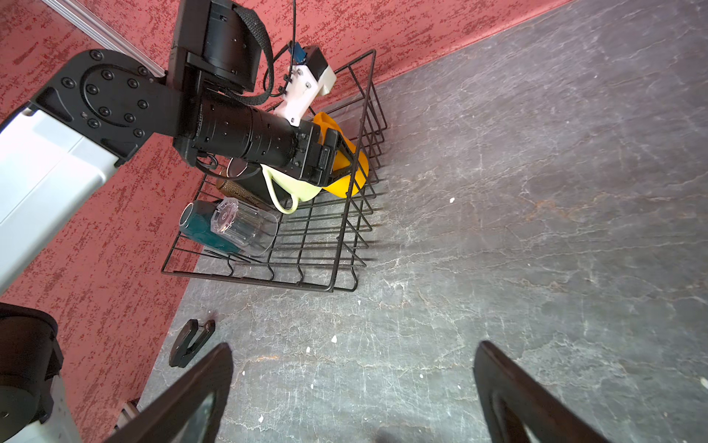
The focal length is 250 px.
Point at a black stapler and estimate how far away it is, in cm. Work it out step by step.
Location: (189, 342)
Edges: (170, 365), (202, 324)
Size in pixels = sqrt((202 - 170)^2 + (365 - 324)^2) = 52 px
True size: about 9.9 cm
Distance = focal length * true size / size in pixels = 250 * 9.9 / 52 = 47.6 cm
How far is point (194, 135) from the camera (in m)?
0.231
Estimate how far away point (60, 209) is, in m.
0.188
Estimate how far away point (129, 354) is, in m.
0.608
